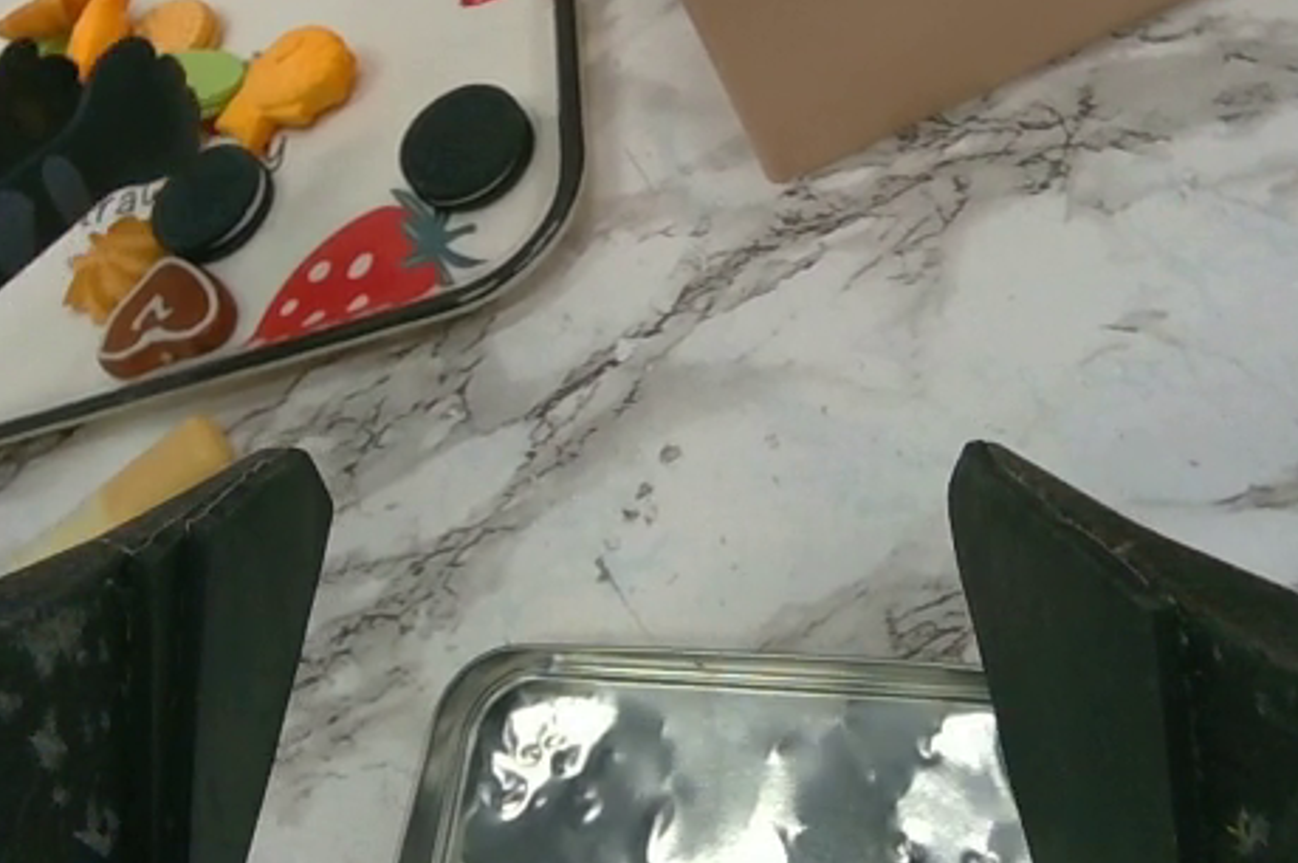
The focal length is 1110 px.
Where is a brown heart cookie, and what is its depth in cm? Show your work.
Location: (173, 317)
Edges: (116, 377), (214, 279)
Size in the image = √((214 − 116)² + (377 − 279)²) = 139 px
Real size ≈ 4.6 cm
Depth = focal length × real size / size in the image = 1110 × 4.6 / 139 = 36.7 cm
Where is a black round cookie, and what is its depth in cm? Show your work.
Location: (469, 142)
Edges: (419, 196), (515, 100)
Size in the image = √((515 − 419)² + (196 − 100)²) = 136 px
Real size ≈ 4.4 cm
Depth = focal length × real size / size in the image = 1110 × 4.4 / 136 = 35.9 cm
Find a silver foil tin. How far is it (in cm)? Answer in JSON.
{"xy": [644, 824], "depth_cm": 25.3}
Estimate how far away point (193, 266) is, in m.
0.394
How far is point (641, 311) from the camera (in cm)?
32.5
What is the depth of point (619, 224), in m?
0.343
